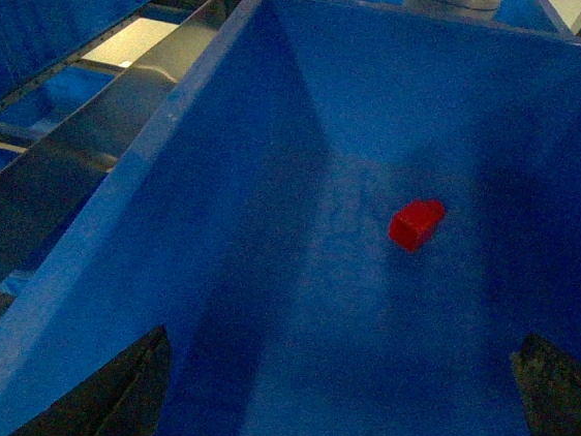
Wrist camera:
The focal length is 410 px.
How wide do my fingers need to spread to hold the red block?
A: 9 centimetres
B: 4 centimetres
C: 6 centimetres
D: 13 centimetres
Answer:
C
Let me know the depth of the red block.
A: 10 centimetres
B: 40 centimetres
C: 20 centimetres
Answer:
B
